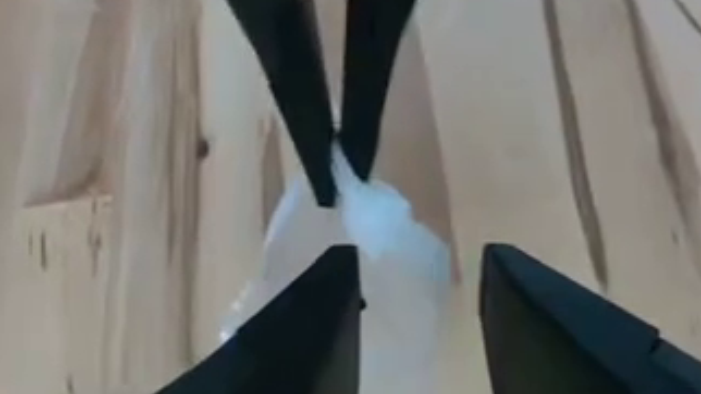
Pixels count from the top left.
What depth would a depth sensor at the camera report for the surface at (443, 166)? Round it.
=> Depth: 27 centimeters.
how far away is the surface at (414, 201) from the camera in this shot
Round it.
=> It's about 26 centimeters away.
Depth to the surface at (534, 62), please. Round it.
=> About 28 centimeters.
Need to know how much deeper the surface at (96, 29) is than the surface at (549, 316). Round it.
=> It's 24 centimeters deeper.
